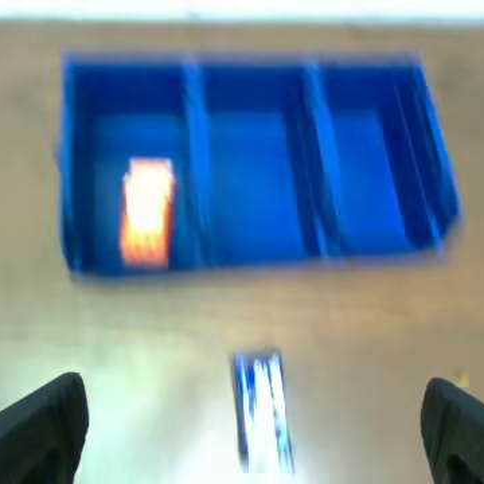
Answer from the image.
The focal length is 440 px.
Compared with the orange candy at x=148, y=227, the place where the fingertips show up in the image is lower.
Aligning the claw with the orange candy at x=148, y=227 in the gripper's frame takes 90 millimeters left and 67 millimeters down.
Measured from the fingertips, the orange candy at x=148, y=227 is 259 millimeters away.
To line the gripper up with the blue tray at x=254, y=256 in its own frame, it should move 9 millimeters left and 108 millimeters down.
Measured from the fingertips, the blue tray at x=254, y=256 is 290 millimeters away.
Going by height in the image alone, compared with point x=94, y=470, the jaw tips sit higher.
